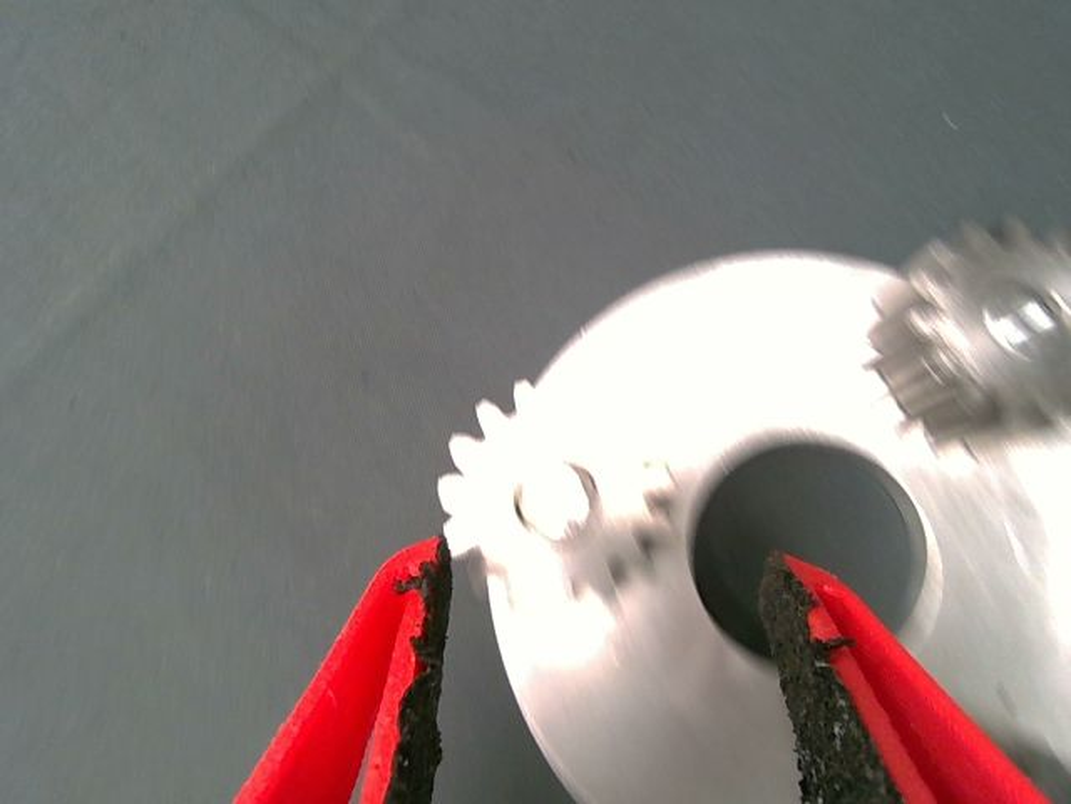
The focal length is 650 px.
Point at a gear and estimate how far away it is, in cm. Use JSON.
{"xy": [496, 486], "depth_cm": 13.9}
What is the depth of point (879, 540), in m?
0.139
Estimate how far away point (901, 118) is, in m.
0.164
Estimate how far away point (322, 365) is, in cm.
15.6
